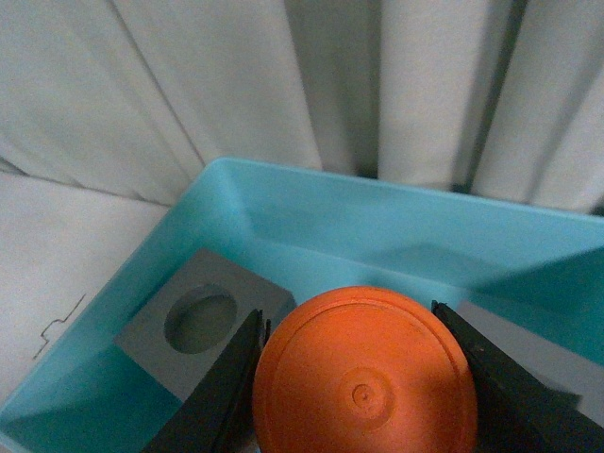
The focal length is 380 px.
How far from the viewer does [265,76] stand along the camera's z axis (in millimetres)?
248

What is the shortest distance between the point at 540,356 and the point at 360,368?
16.4cm

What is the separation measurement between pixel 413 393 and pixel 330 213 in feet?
0.788

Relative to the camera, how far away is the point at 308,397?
0.076m

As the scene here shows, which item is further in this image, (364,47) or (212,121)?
(212,121)

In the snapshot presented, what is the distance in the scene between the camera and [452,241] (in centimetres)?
27.1

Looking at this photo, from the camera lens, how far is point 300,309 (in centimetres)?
8.3

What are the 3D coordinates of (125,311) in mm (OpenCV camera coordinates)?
(-125, 57, 264)

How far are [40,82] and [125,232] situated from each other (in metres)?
0.171

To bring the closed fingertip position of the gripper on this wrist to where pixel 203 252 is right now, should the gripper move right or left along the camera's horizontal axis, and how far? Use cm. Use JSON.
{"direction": "left", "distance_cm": 8.3}

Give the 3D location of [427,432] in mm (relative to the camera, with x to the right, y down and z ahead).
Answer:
(24, 40, 73)

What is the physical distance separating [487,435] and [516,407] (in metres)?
0.014

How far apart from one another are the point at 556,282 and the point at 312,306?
246 millimetres

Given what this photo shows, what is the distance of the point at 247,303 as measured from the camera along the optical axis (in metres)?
0.245

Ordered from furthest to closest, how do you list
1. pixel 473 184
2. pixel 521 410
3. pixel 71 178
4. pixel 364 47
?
1. pixel 71 178
2. pixel 473 184
3. pixel 364 47
4. pixel 521 410

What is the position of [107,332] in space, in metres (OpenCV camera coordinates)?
(-0.133, 0.069, 0.254)

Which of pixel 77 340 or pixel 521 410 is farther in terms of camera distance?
pixel 77 340

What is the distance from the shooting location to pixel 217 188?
0.329 meters

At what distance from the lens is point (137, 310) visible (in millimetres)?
273

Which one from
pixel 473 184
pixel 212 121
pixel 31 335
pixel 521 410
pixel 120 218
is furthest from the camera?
pixel 120 218

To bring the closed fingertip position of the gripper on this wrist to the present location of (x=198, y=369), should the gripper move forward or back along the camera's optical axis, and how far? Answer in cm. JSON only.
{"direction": "forward", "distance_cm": 12.1}

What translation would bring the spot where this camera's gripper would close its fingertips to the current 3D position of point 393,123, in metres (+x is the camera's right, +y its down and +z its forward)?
(0.047, -0.088, 0.127)

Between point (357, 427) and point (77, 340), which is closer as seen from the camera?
point (357, 427)

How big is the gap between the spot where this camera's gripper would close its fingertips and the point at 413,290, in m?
0.235

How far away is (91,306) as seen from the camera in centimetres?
24.1

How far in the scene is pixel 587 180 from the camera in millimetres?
211

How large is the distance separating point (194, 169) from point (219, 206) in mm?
61
